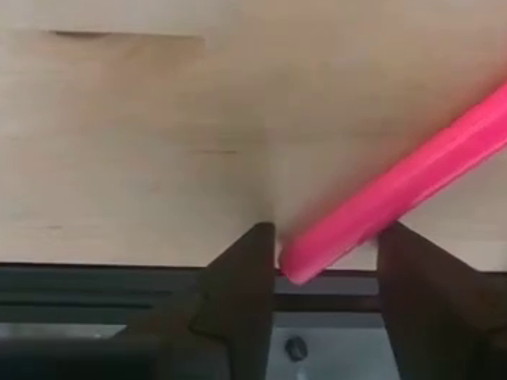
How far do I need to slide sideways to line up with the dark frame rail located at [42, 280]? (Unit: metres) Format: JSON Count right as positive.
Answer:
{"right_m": -0.066}
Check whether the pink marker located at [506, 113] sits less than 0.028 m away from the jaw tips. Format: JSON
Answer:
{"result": false}
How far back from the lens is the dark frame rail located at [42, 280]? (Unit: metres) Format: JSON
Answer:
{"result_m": 0.107}
